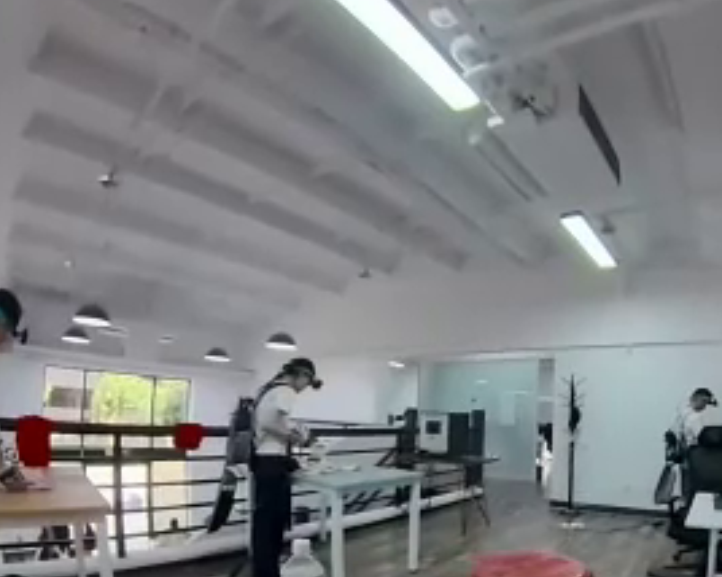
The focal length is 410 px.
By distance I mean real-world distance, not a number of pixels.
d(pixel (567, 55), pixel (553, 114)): 0.53 meters.
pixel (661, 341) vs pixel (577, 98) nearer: Pixel (577, 98).
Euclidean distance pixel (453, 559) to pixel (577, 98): 3.41 meters.
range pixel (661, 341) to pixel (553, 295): 1.58 meters.
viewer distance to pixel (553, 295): 4.99 meters.
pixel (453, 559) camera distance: 2.81 meters.
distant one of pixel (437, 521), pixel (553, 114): Pixel (437, 521).
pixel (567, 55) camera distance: 2.20 meters.
